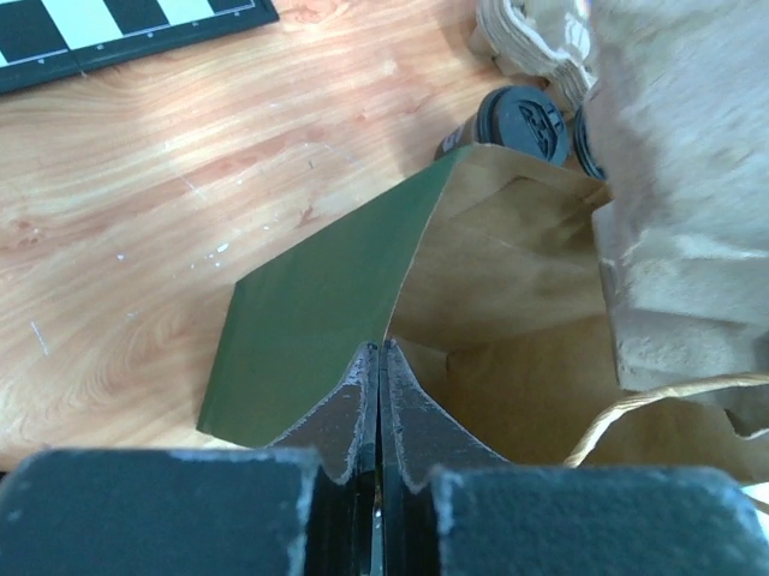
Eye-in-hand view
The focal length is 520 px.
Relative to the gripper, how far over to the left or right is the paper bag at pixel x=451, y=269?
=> 3.7 cm right
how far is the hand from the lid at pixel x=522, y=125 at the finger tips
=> About 33.7 cm
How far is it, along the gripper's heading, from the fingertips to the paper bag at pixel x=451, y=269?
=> About 10.6 cm
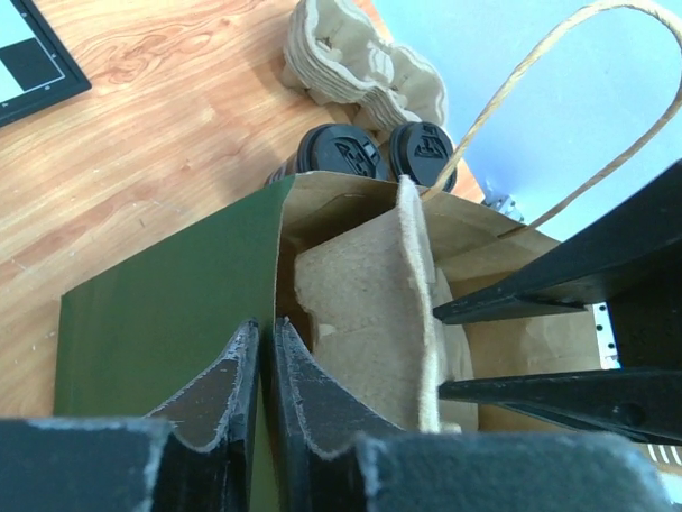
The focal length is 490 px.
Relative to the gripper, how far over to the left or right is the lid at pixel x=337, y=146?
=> 5.7 cm right
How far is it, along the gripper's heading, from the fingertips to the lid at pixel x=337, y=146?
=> About 27.0 cm
